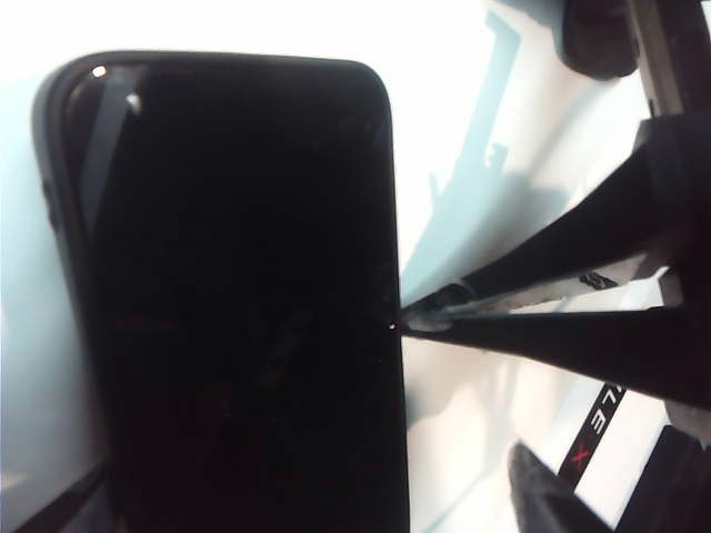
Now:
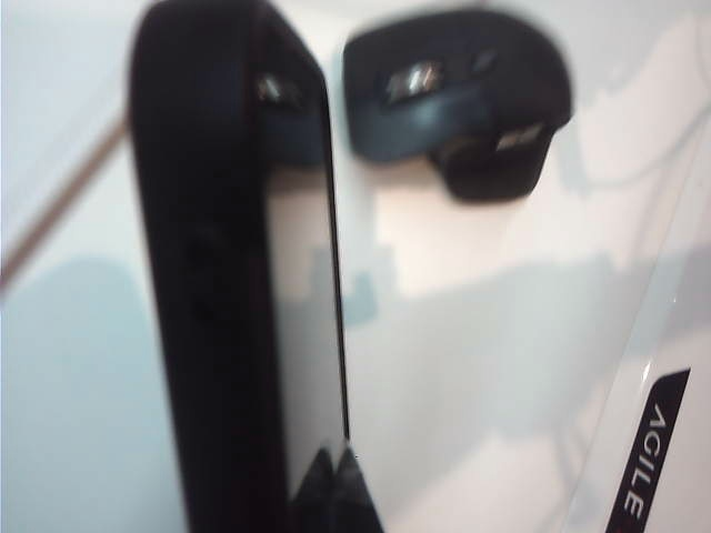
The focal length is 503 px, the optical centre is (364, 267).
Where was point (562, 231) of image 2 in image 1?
[617, 136]
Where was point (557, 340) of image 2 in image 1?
hidden
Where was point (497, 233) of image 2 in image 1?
[571, 116]
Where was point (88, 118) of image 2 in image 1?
out of view
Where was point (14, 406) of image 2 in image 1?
out of view
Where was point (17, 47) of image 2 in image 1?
out of view
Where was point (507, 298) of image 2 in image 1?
[558, 193]
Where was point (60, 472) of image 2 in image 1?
[24, 280]
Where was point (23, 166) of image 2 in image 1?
out of view
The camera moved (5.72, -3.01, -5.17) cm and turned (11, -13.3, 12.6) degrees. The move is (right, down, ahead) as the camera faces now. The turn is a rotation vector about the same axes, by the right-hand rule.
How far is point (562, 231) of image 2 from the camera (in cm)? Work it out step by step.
In image 1: (617, 136)
Lens distortion: small
Corrected for the turn = (617, 136) rotated by (-11, 13.3, -12.6) degrees = (738, 153)
Shift in x = 738 - 562 = 176 px
Pixels from centre = 738 - 364 = 374 px
Depth = (focal length · move right - pixels from centre · move ahead) / shift = (503 · 5.72 - 374 · (-5.17)) / 176 = (2877.16 - (-1933.58)) / 176 = 4810.74 / 176 = 27.3 cm
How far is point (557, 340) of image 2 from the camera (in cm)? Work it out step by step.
In image 1: hidden, so can't triangulate
Estimated depth ≈ 26.5 cm
